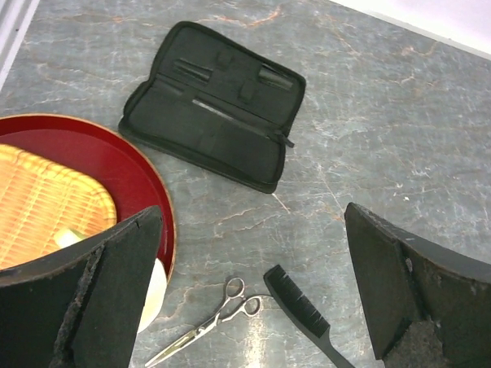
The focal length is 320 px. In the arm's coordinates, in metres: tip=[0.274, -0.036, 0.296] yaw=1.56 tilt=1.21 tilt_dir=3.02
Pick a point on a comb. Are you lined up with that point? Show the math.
Comb: pixel (286, 292)
Going straight down, the gripper lands at: (195, 254)
Gap right in the image: about 0.124 m
Gap up in the image: about -0.050 m
Image right, in the arm's axes = (cos(yaw), sin(yaw)) = (cos(1.56), sin(1.56)) = (0.011, 1.000)
Image up, in the arm's axes = (-sin(yaw), cos(yaw)) = (-1.000, 0.011)
Move = gap right * image right + gap up * image up = 0.124 * (0.011, 1.000) + (-0.050) * (-1.000, 0.011) = (0.051, 0.123) m
Goal = tip + move = (0.274, -0.036) + (0.051, 0.123) = (0.325, 0.087) m
Length of the move = sqrt(0.051^2 + 0.123^2) = 0.133 m
Lined up (within 0.02 m)? 0.133 >= 0.02, so no
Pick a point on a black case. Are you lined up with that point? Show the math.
Black case: pixel (217, 107)
Going straight down, the gripper lands at: (195, 254)
Gap right in the image: about 0.019 m
Gap up in the image: about 0.206 m
Image right, in the arm's axes = (cos(yaw), sin(yaw)) = (cos(1.56), sin(1.56)) = (0.011, 1.000)
Image up, in the arm's axes = (-sin(yaw), cos(yaw)) = (-1.000, 0.011)
Move = gap right * image right + gap up * image up = 0.019 * (0.011, 1.000) + 0.206 * (-1.000, 0.011) = (-0.206, 0.021) m
Goal = tip + move = (0.274, -0.036) + (-0.206, 0.021) = (0.068, -0.015) m
Length of the move = sqrt((-0.206)^2 + 0.021^2) = 0.207 m
Lined up (within 0.02 m)? 0.207 >= 0.02, so no
